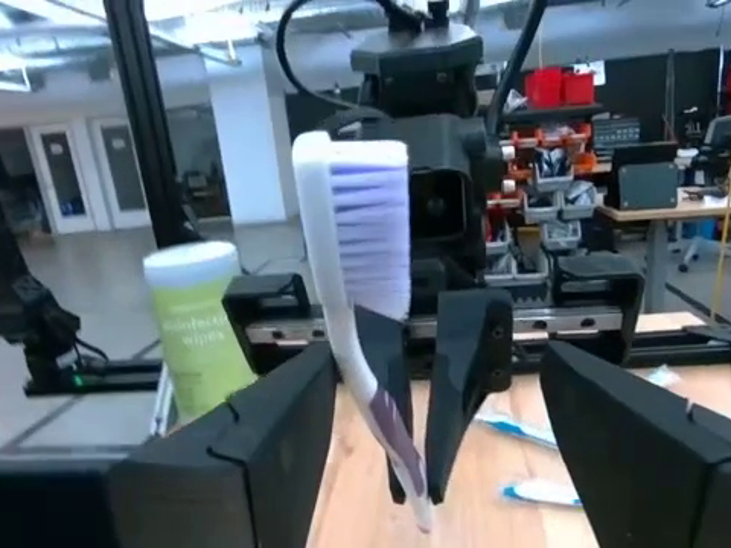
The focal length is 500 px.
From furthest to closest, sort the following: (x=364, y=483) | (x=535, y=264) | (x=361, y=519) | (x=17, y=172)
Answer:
1. (x=17, y=172)
2. (x=535, y=264)
3. (x=364, y=483)
4. (x=361, y=519)

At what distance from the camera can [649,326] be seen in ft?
2.271

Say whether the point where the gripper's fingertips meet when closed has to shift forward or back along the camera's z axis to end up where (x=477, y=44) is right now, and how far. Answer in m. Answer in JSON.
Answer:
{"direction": "forward", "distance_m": 0.129}

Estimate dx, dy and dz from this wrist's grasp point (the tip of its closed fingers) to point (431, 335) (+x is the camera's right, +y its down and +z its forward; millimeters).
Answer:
(15, 10, 117)

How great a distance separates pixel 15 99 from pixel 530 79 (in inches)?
205.36

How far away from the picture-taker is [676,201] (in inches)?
78.59

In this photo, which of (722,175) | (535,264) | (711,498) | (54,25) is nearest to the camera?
(711,498)

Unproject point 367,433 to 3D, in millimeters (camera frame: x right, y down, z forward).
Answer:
(3, 179, 550)

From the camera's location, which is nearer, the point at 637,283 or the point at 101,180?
the point at 637,283

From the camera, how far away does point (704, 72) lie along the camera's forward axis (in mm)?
4146

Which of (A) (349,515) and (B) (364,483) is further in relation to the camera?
(B) (364,483)

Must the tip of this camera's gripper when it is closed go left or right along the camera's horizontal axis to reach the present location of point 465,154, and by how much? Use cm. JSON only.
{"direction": "right", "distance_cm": 2.6}

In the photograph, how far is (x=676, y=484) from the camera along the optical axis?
6.1 centimetres

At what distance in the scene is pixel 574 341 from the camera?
22.3 centimetres

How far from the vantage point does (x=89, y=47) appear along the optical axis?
495.0cm

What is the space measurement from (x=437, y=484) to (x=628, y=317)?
0.110 meters

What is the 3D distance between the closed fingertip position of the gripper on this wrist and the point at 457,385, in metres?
0.079

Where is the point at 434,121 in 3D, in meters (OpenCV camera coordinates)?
(0.030, -0.065, 0.207)

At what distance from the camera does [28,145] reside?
516.4cm

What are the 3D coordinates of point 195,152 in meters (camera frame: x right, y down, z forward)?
(-1.793, -1.283, 5.282)

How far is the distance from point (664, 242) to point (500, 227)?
926 mm

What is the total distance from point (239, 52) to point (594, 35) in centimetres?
348.0

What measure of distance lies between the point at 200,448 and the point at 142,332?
3.613m

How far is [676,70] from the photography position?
4175mm

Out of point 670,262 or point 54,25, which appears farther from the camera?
point 54,25

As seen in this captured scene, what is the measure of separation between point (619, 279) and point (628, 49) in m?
5.280

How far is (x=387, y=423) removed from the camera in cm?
12.8
